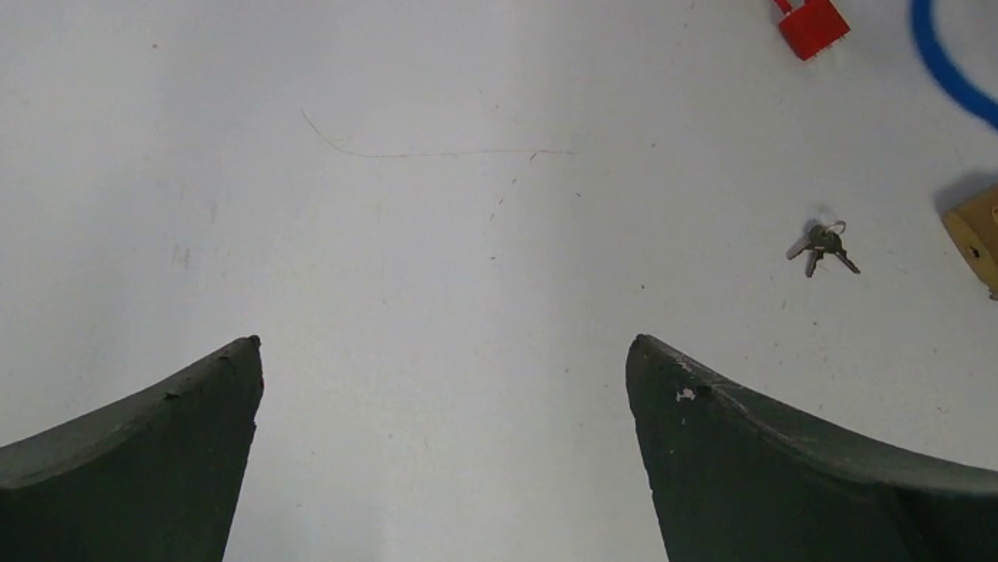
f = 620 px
Query: Would pulling the brass padlock near (995, 228) to the left bring it closer to the centre of the photo?
Result: Yes
Query: Which half, bottom or top, does the brass padlock near (995, 228) occupy after the frame is given a three-quarter turn anticlockwise?
Result: Bottom
